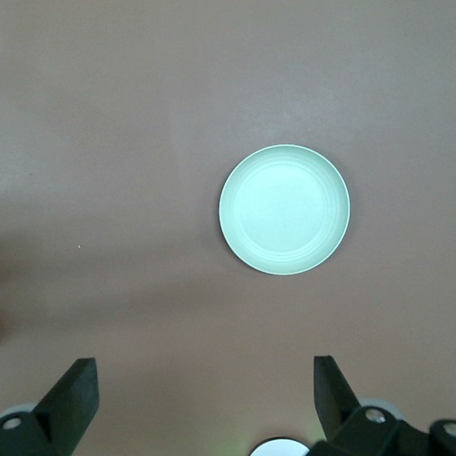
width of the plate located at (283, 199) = 22 cm
